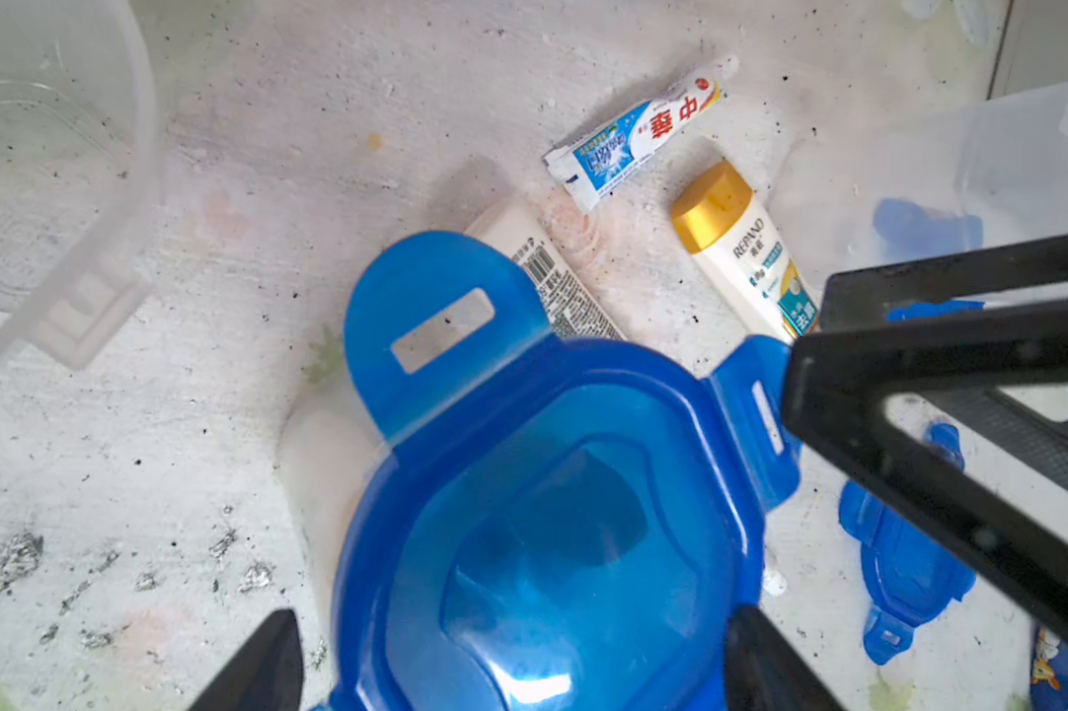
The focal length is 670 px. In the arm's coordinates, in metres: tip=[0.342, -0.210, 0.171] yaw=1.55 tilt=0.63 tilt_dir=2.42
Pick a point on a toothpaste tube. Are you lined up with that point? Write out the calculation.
Toothpaste tube: pixel (590, 163)
Spot straight below the gripper: (464, 580)
Offset right in the image ~ 0.102 m
Offset up in the image ~ 0.093 m
Image right, in the arm's axes = (cos(yaw), sin(yaw)) = (cos(1.55), sin(1.55)) = (0.021, 1.000)
Image up, in the arm's axes = (-sin(yaw), cos(yaw)) = (-1.000, 0.021)
Move = offset right * image right + offset up * image up = 0.102 * (0.021, 1.000) + 0.093 * (-1.000, 0.021) = (-0.091, 0.104) m
Target = tip + move = (0.342, -0.210) + (-0.091, 0.104) = (0.251, -0.106) m
Distance to move = sqrt((-0.091)**2 + 0.104**2) = 0.138 m
Lined up (within 0.02 m)? 0.138 >= 0.02, so no
